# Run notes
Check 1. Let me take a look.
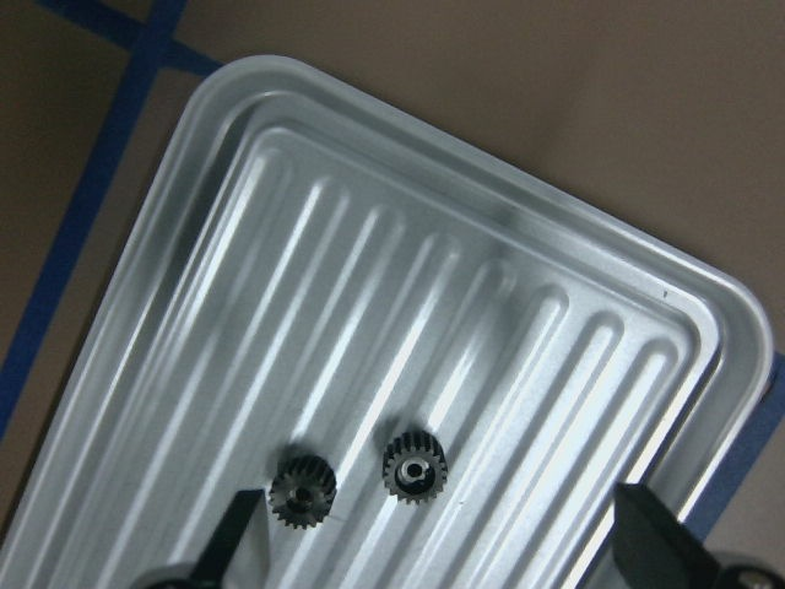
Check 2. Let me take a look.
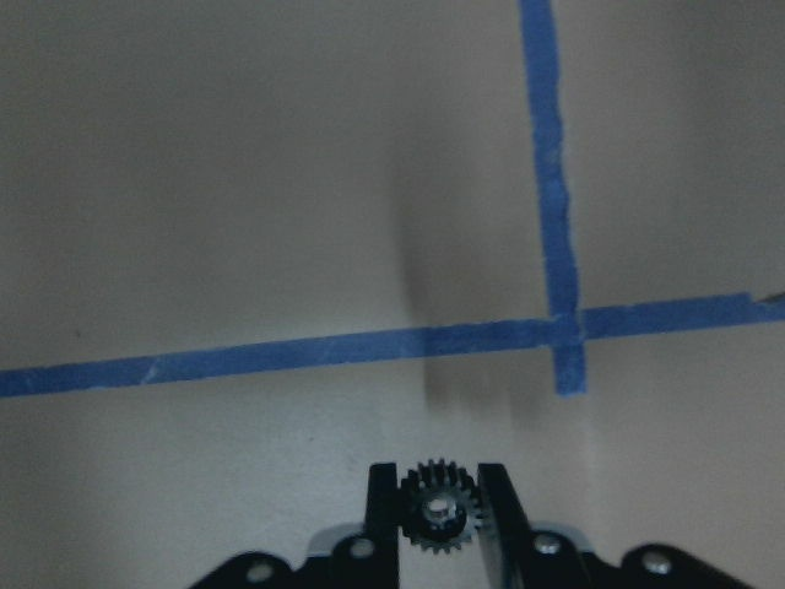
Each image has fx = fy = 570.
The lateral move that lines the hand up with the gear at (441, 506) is 0.2 cm to the right.
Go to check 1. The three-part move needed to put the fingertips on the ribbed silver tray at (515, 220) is 2.8 cm to the right, 7.9 cm up and 3.8 cm forward.
